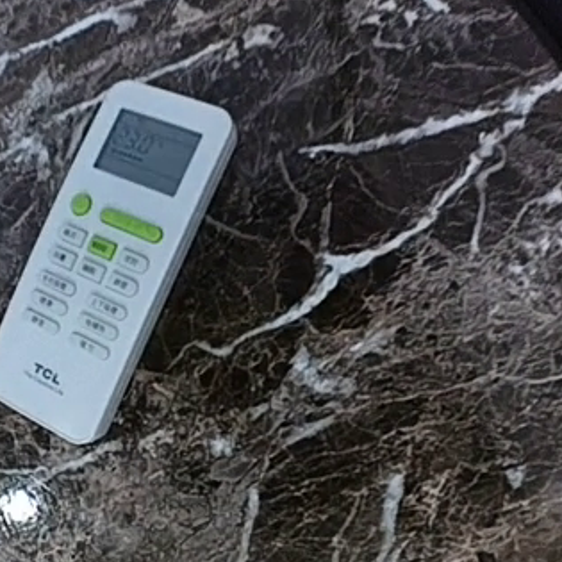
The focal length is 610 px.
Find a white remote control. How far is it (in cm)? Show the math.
Position in the image: (154, 152)
Endpoints: (33, 420), (179, 95)
Apparent size = sqrt((179 - 33)^2 + (420 - 95)^2) = 356 px
True size ≈ 13.8 cm
Distance from the camera = focal length * true size / apparent size = 610 * 13.8 / 356 = 23.6 cm
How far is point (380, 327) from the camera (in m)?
0.21
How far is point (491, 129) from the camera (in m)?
0.21
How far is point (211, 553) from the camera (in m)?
0.22
